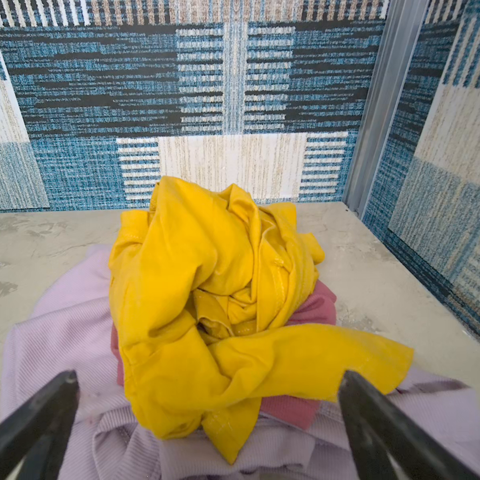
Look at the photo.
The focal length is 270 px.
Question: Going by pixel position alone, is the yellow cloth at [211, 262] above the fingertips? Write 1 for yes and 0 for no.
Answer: 1.

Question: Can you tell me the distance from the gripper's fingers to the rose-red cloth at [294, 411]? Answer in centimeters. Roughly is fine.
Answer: 11 cm.

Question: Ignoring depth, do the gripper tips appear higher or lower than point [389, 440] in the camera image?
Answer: Higher.

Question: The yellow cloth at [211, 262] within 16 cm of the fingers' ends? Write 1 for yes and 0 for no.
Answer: 1

